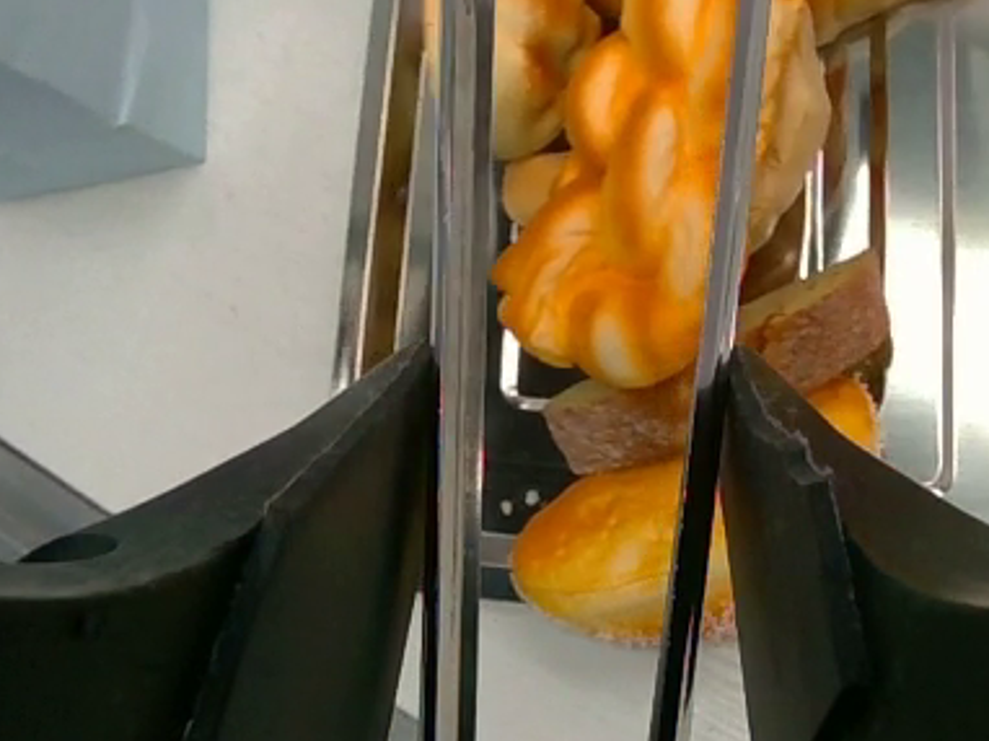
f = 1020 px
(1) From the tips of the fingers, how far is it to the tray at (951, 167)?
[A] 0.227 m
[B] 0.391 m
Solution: [A]
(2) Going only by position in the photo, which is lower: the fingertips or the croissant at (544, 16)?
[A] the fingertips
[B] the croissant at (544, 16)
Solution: [A]
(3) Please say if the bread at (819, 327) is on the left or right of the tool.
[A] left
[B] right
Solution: [B]
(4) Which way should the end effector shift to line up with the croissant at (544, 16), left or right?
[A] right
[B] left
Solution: [B]
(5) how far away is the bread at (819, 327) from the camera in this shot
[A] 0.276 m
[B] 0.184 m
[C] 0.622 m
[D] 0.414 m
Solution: [A]
